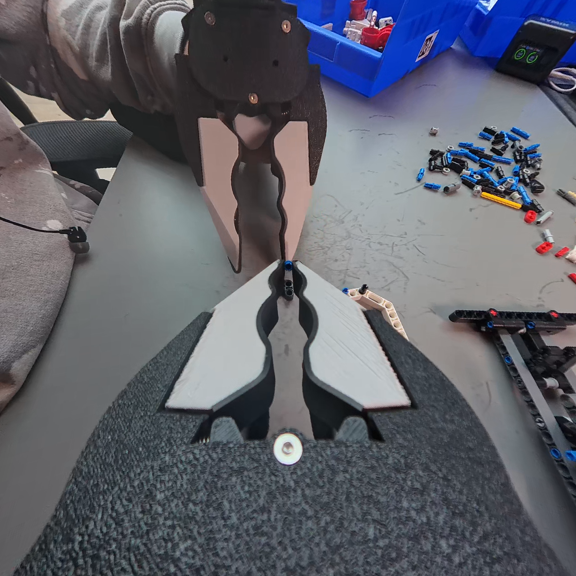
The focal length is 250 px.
farther item, point 85,234 vs point 136,205: point 136,205
distance camera to point 50,318 (cm): 17.7
3D dist point 50,318 to point 548,342 (cm): 36.3
point 433,198 distance to camera (cm): 26.5
farthest of point 548,342 and point 419,517: point 548,342
point 470,330 observed depth (cm): 19.7
measured distance point 419,517 to point 433,198 (cm): 29.2
